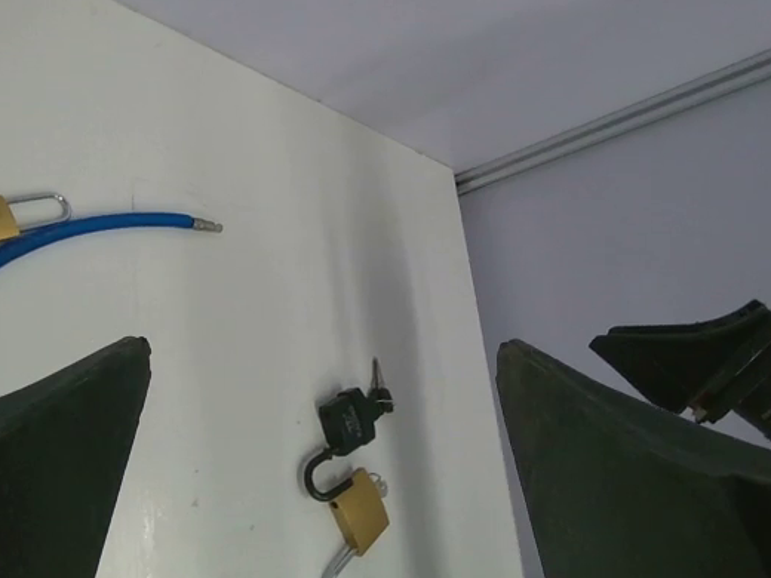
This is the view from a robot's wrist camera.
check: width of the rectangular brass padlock at x=358, y=509 < 4 cm? Answer yes or no.
=> No
Work out how far the rectangular brass padlock at x=358, y=509 is from the camera's viewpoint. Tell me briefly.
=> Roughly 55.7 cm.
Depth estimate for the boxy black padlock at x=349, y=415, please. Tell me briefly.
=> Looks like 57.0 cm.
